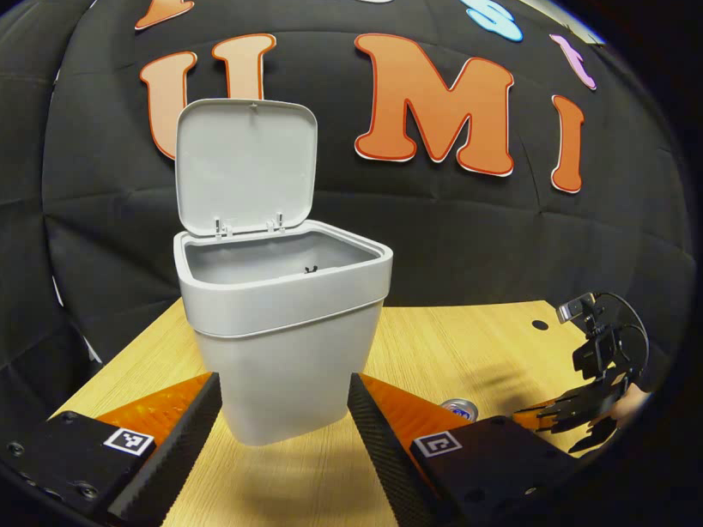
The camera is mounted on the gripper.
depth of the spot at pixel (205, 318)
about 20.1 cm
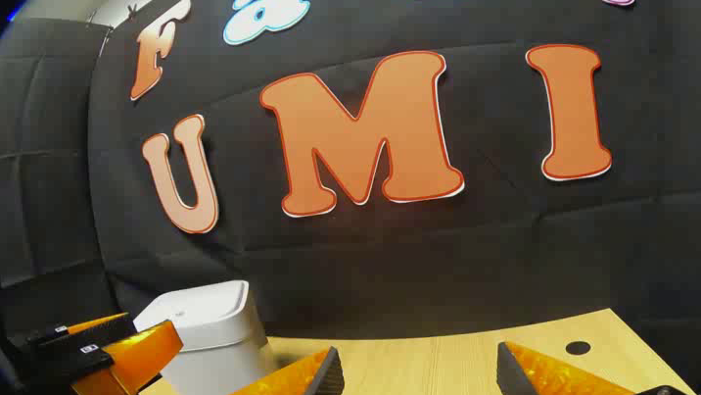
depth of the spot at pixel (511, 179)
about 54.3 cm
